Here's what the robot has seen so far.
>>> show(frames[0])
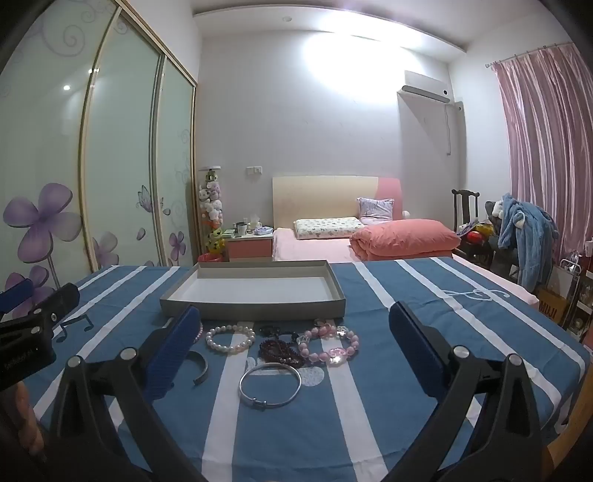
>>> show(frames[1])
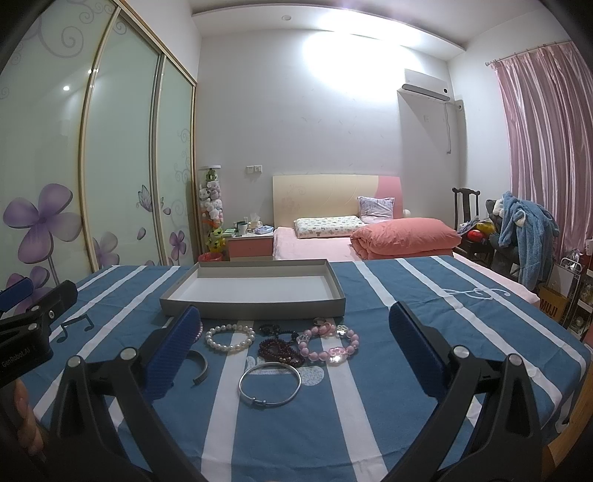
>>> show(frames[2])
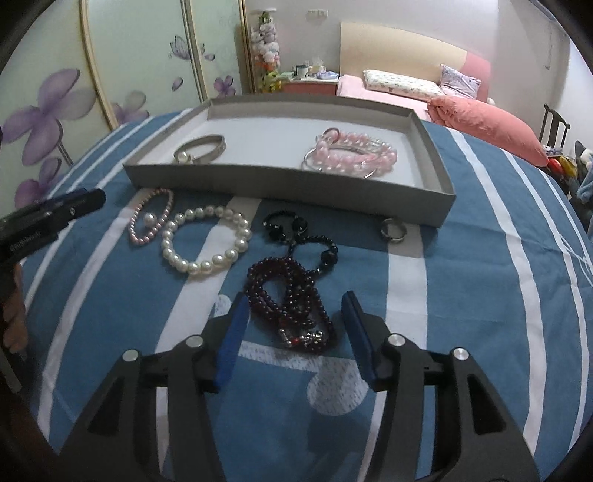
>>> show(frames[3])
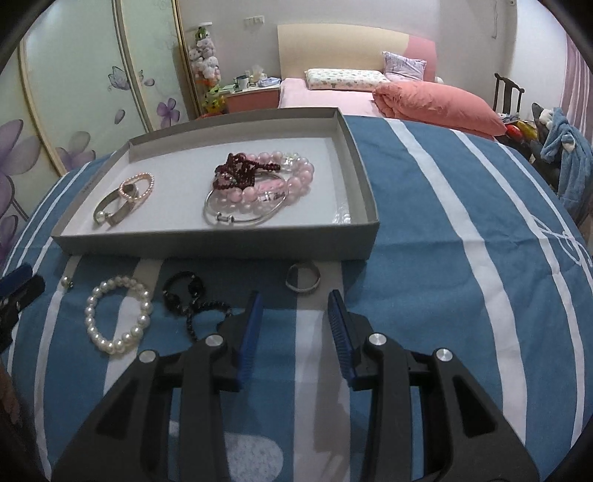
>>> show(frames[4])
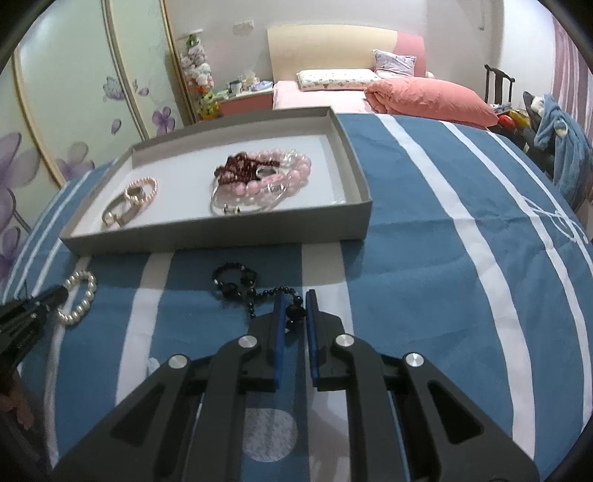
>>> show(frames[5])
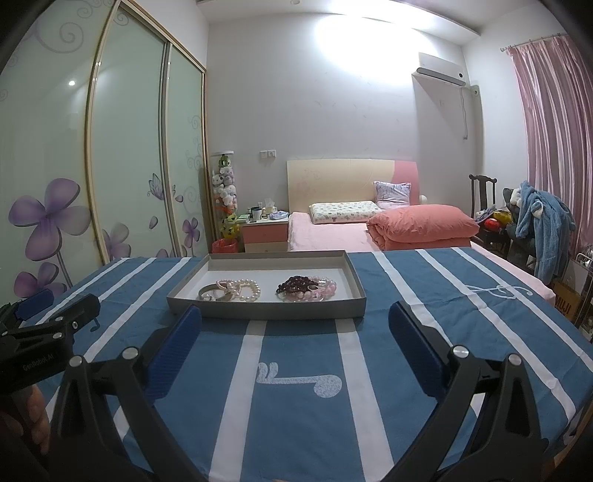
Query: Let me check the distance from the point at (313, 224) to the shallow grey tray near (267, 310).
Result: 67.6 inches
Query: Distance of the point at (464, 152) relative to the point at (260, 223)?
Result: 109.1 inches
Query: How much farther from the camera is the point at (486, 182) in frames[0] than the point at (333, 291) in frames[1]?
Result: 62.8 inches
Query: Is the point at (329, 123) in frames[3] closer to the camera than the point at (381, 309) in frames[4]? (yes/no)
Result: no
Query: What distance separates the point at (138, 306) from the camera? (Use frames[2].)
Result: 5.1 inches
